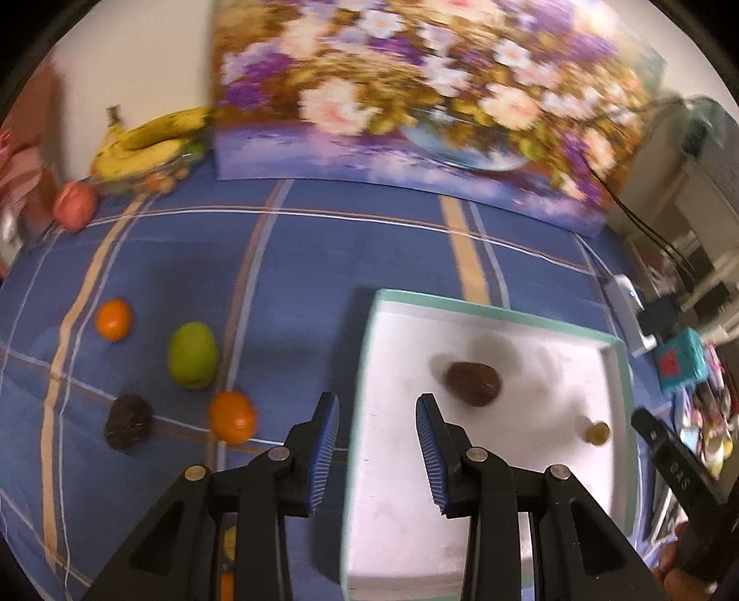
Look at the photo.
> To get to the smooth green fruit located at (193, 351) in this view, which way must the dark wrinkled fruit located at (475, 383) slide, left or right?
left
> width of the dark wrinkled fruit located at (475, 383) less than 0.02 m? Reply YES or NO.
NO.
